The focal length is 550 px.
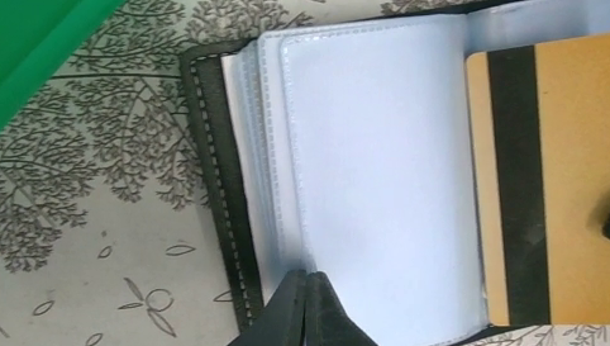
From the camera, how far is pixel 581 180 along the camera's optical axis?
0.496ft

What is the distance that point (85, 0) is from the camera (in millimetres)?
109

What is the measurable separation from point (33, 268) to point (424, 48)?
11.8 centimetres

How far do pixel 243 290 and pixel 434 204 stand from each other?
0.059 metres

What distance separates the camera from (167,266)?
14.9 centimetres

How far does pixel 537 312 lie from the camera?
6.34 inches

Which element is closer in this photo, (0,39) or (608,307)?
(0,39)

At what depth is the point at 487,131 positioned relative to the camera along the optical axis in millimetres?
157

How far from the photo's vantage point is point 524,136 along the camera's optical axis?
154mm

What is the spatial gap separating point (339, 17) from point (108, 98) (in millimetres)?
67

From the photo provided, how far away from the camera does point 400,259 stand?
0.501 feet

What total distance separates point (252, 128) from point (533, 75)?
0.078m

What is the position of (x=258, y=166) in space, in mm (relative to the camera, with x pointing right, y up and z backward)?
(-12, 1, -146)

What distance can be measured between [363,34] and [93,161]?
0.077m

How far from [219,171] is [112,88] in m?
0.035

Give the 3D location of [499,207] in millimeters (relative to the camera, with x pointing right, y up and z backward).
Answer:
(58, -10, -160)

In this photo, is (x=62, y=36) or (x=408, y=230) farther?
(x=408, y=230)

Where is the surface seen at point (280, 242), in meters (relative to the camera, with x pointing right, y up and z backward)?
(-0.007, -0.019, -0.147)

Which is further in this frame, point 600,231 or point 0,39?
point 600,231

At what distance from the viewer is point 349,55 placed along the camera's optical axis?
14.3cm

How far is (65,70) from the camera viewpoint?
14.0cm
